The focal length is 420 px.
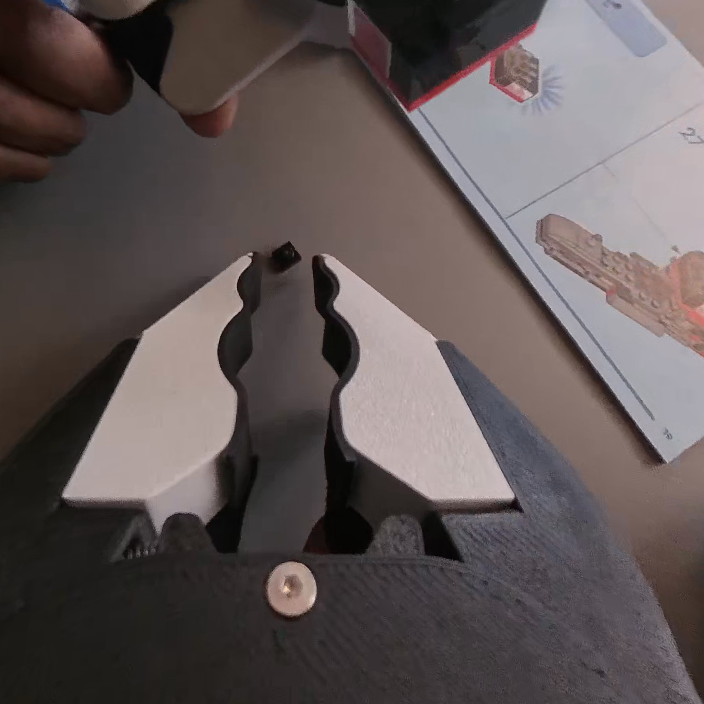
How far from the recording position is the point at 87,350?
140mm

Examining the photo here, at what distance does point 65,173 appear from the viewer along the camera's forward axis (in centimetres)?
14.6

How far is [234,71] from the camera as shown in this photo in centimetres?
10.6

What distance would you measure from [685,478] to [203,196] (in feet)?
0.651

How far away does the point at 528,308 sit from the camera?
0.551 feet

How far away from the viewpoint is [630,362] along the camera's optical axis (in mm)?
169

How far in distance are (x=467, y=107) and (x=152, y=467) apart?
0.592ft

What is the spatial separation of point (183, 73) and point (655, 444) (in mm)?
195

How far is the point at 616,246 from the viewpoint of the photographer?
0.175 m

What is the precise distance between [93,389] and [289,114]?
5.48 inches

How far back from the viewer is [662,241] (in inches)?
7.03

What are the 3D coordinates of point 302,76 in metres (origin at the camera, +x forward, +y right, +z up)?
(0.166, -0.021, 0.118)

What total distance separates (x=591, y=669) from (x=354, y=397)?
0.047m

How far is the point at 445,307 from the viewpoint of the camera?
0.535 feet

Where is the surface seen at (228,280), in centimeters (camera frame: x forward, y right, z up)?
(11.2, -3.5, 2.0)

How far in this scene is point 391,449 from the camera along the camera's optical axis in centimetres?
7.6

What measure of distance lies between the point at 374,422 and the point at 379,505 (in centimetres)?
1.4

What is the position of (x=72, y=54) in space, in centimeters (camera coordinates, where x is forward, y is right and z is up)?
(9.4, -7.5, 7.9)
